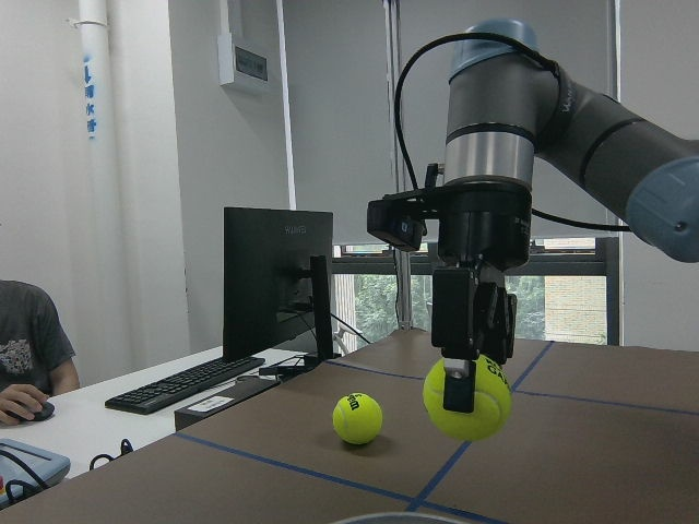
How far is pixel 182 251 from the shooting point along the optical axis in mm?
2290

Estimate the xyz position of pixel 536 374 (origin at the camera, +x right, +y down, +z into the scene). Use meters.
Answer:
(0.356, 0.211, 0.964)

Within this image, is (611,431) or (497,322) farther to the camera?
(611,431)

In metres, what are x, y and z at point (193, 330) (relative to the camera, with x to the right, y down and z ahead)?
(-0.717, 0.305, 2.335)

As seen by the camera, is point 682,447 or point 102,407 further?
point 102,407

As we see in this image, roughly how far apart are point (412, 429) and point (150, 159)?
203.2 centimetres

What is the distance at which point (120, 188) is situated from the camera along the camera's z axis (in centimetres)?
244.4

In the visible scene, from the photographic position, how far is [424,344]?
1229mm

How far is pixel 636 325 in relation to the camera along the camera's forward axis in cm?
212.8

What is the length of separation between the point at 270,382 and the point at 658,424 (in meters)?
0.72

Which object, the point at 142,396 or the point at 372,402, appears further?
the point at 142,396

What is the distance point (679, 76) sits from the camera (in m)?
1.96

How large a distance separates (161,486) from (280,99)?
8.426ft

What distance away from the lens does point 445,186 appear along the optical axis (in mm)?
421

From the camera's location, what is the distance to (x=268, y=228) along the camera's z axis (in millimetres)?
1125

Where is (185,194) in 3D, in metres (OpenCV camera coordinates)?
(-0.745, -0.314, 2.300)

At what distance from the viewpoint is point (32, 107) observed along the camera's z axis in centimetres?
229.4

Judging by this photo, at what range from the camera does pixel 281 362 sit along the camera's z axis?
1.48 metres

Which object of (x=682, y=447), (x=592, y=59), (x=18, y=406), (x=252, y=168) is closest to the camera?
(x=682, y=447)

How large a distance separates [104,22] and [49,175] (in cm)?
75.8

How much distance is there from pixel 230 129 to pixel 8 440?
6.234 feet

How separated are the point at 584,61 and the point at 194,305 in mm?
2028

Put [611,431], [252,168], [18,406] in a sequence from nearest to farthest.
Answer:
[611,431] < [18,406] < [252,168]
